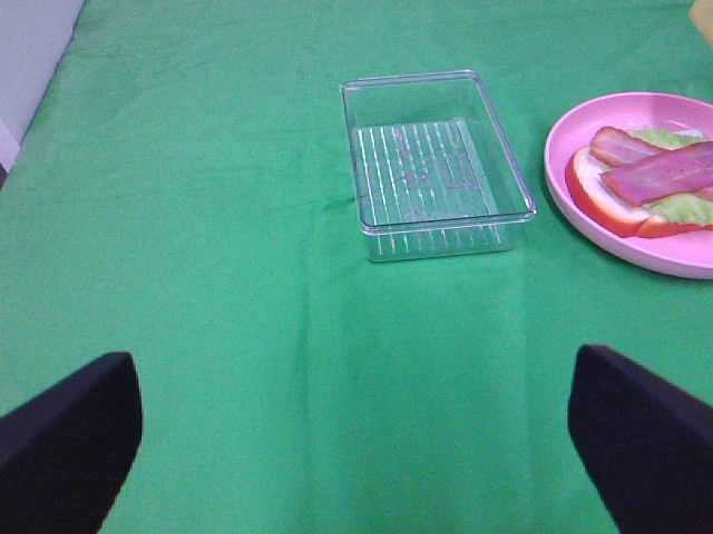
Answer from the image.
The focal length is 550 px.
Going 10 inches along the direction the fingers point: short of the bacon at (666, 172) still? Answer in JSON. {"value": true}
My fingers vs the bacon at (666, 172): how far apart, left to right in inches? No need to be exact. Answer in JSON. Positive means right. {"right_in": 10}
